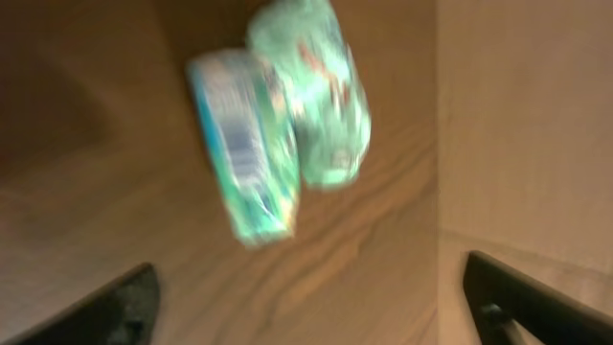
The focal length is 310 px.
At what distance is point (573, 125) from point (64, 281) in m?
0.403

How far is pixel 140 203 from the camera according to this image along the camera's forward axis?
0.141 m

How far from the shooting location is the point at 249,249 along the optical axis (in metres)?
0.189

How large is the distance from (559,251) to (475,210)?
91 millimetres

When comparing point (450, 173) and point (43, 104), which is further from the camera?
point (450, 173)

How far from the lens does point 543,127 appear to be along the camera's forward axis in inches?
12.14

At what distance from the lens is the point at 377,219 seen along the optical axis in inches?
11.62

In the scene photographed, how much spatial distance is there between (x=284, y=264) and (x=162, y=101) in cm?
12.9

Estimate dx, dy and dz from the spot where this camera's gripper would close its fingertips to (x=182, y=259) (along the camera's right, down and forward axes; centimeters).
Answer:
(-6.1, 1.0, 6.2)

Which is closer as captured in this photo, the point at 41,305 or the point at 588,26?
the point at 41,305

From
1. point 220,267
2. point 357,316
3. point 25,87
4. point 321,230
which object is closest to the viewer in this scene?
point 25,87

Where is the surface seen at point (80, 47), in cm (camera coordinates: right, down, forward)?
(-8.7, -4.8, 12.0)

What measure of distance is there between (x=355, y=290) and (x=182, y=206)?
0.188 metres

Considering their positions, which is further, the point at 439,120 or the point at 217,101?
the point at 439,120

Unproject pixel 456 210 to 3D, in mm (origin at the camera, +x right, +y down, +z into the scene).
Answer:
(191, 49, 387)

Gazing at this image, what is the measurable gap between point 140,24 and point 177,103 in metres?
0.036

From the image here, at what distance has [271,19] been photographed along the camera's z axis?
0.513ft

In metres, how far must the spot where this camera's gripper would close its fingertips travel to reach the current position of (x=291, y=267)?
0.127

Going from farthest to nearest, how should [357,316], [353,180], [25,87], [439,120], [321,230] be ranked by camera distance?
[439,120] > [357,316] > [353,180] > [321,230] > [25,87]

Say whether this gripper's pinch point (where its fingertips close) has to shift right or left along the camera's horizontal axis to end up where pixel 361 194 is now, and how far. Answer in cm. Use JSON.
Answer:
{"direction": "right", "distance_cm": 5.0}

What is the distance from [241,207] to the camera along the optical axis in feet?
0.501

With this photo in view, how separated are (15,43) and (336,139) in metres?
0.141

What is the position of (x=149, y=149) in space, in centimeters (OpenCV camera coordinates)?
(-7.1, -1.0, 14.2)

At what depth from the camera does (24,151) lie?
0.364 feet

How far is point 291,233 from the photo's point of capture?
0.215m

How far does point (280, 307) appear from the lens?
21.2 centimetres

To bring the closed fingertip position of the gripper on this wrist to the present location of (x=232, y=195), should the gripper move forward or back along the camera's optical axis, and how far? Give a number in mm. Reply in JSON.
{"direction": "forward", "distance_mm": 59}
